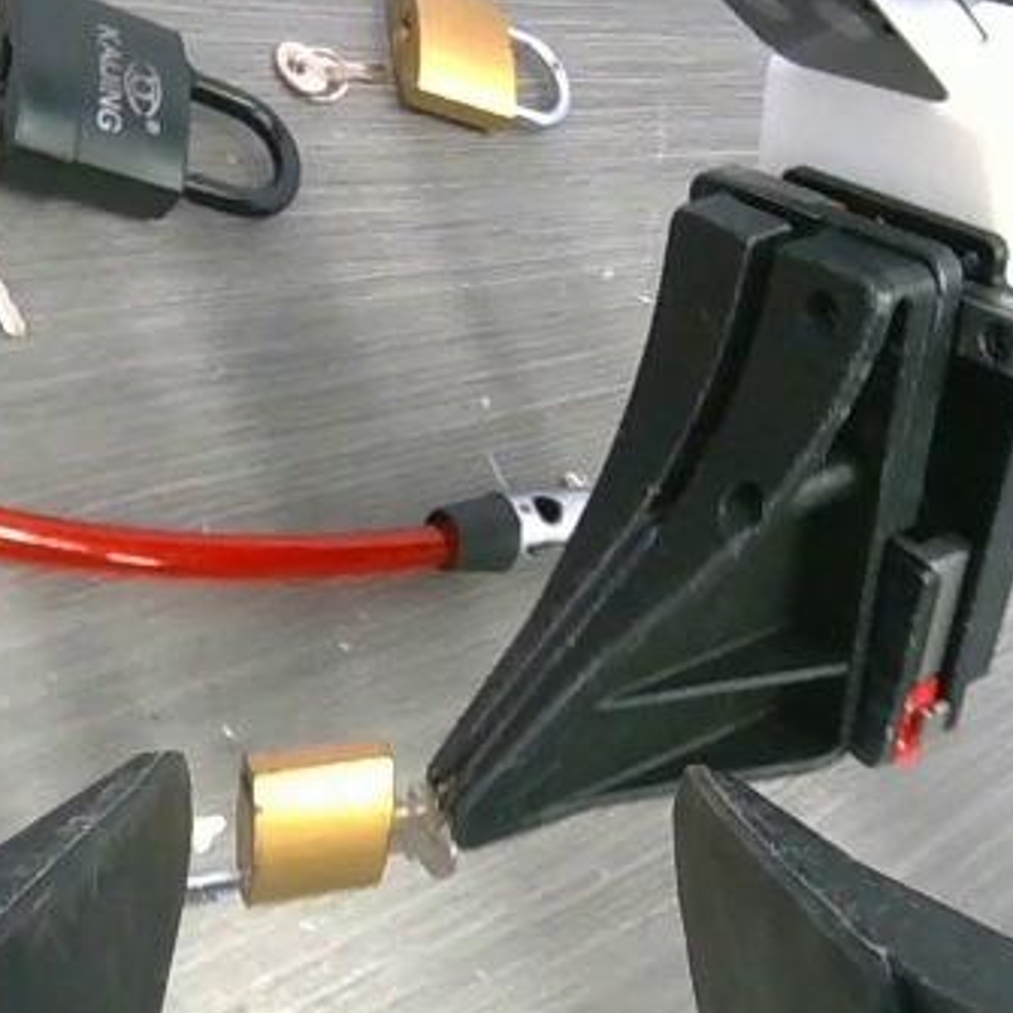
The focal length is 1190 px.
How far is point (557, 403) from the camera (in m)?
0.41
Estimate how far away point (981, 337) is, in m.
0.18
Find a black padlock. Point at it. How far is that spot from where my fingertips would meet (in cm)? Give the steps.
Where the fingertips would meet: at (427, 787), depth ≈ 14.9 cm
Black padlock: at (92, 86), depth ≈ 30.7 cm
Forward = object depth - fingertip depth = 30.7 - 14.9 = 15.8 cm
Right of the fingertips ≈ -9.0 cm
Down from the fingertips ≈ -16.5 cm
Total distance = sqrt(forward^2 + right^2 + down^2) = sqrt(15.8^2 + (-9.0)^2 + (-16.5)^2) = 24.6 cm
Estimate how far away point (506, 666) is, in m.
0.22
